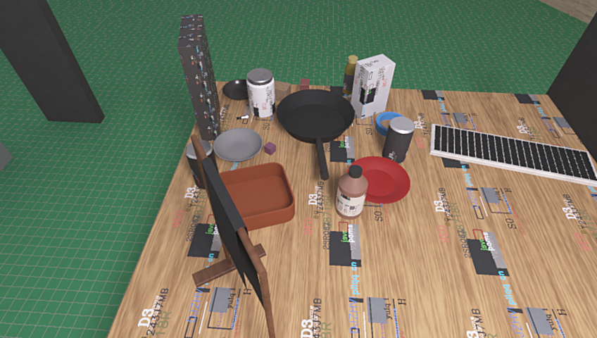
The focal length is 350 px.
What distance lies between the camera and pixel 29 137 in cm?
195.7

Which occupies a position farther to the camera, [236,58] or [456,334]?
[236,58]

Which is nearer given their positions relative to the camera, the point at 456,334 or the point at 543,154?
the point at 456,334

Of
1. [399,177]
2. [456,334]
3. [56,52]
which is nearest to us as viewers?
[456,334]

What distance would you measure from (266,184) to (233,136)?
0.674ft

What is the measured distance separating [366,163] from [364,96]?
0.723ft

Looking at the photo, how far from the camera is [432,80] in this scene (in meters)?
2.366

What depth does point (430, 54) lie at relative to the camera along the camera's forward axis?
8.538ft

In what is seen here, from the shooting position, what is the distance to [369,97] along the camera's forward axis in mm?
1066

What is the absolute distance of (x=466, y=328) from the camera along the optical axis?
68.2 cm

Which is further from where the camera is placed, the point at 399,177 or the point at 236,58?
the point at 236,58

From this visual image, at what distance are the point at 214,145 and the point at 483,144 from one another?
2.534 ft

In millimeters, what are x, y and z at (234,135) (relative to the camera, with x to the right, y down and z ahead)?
(-189, -99, 1040)

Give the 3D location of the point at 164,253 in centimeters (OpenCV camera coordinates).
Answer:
(-30.2, 18.9, 79.0)

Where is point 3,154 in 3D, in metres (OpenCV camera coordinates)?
(-1.501, -0.074, 1.790)

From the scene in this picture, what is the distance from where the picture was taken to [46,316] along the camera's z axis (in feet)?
4.238

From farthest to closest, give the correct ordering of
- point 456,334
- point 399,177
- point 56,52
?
point 56,52
point 399,177
point 456,334

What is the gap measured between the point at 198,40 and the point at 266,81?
0.780 ft

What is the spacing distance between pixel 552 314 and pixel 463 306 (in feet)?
0.573

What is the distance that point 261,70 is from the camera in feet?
3.479

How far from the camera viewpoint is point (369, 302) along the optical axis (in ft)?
2.349

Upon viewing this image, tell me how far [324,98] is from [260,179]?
1.268ft

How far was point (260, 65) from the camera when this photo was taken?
8.147 ft
